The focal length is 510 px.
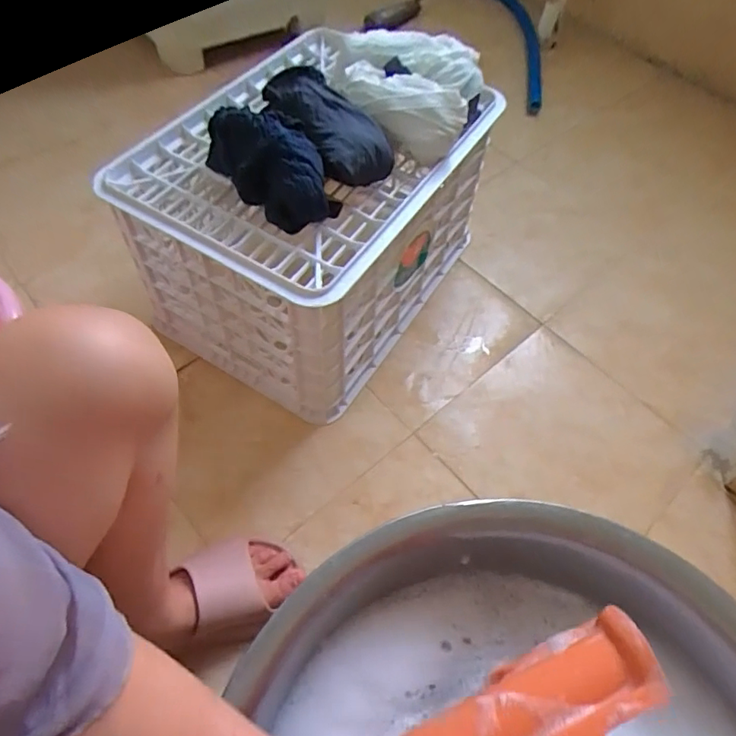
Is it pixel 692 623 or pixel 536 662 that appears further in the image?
pixel 692 623

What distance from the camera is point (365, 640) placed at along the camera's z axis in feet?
1.76

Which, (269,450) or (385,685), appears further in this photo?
(269,450)

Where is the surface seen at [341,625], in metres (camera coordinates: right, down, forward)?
(-0.028, 0.265, 0.530)

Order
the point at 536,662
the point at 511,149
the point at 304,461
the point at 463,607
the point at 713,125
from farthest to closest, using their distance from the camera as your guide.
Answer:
the point at 713,125, the point at 511,149, the point at 304,461, the point at 463,607, the point at 536,662

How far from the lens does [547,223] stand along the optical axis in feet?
3.32

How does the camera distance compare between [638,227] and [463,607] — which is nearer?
[463,607]

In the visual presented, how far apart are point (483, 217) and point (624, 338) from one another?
34.1 centimetres

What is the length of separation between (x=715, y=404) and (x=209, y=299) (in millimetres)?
751

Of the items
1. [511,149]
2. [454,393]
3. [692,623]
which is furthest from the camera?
[511,149]

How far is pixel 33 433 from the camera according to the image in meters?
0.27

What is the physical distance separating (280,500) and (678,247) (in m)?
0.95

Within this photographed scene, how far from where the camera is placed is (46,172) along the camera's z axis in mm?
914

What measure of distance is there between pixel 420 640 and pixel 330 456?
0.24 meters

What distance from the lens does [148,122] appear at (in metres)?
0.86

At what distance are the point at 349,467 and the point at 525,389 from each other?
11.70 inches

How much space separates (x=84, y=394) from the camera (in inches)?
10.83

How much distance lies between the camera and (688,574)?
49.1 cm

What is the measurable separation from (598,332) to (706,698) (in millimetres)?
502

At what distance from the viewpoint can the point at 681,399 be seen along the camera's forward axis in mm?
773

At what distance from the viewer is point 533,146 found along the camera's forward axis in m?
1.10

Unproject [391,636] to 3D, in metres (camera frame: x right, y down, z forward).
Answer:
(0.025, 0.284, 0.545)

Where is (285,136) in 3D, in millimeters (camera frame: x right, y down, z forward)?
(-84, -237, 527)
